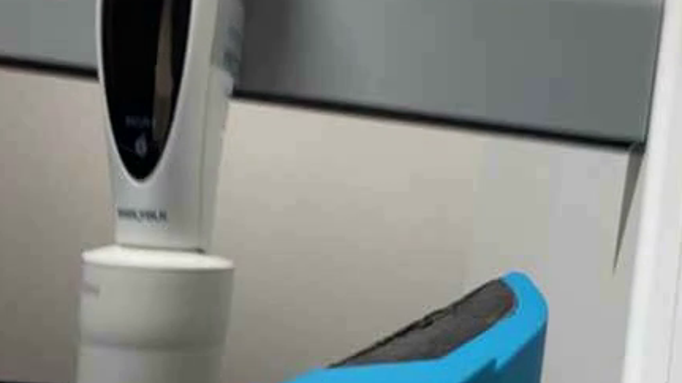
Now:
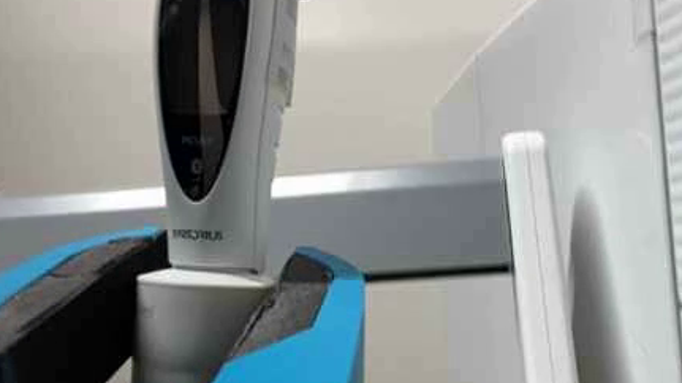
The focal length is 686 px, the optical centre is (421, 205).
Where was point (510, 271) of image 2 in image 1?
[634, 149]
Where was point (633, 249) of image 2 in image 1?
out of view
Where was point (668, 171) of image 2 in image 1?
out of view
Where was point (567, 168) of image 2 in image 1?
out of view
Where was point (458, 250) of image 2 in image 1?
[563, 104]
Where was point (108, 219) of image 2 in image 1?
out of view
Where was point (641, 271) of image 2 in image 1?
out of view
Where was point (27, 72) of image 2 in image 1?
out of view
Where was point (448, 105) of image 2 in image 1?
out of view
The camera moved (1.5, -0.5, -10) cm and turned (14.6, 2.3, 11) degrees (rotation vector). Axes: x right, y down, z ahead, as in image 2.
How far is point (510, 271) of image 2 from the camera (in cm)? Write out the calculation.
In image 1: (634, 149)
Lens distortion: small
Corrected for the turn = (634, 149) rotated by (-14.6, -2.3, -11) degrees = (607, 287)
Disparity in x = 607 - 510 = 97 px
Pixels from centre = 607 - 421 = 186 px
Depth = (focal length * move right - pixels from centre * move ahead) / disparity = (686 * 1.5 - 186 * (-10)) / 97 = (1029 - (-1860)) / 97 = 2889 / 97 = 29.8 cm
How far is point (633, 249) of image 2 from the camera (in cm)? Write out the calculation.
In image 1: out of view, so can't triangulate
Depth ≈ 28.3 cm
